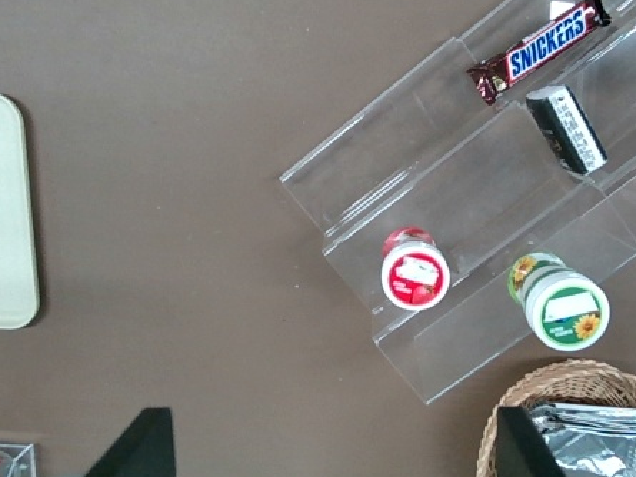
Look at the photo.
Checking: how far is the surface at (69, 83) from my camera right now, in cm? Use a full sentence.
The distance between the lens and the surface at (69, 83) is 60.3 cm.
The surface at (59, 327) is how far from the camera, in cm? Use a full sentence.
Along the camera's viewing axis, the surface at (59, 327) is 67.1 cm out.
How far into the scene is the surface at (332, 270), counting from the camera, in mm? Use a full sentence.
In this image, the depth of the surface at (332, 270) is roughly 626 mm.
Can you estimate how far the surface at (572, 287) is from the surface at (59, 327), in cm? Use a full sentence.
The straight-line distance between the surface at (59, 327) and the surface at (572, 287) is 55.4 cm.
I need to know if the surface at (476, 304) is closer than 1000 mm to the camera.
yes
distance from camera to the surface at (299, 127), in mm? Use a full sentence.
In camera coordinates, the surface at (299, 127) has a depth of 590 mm.
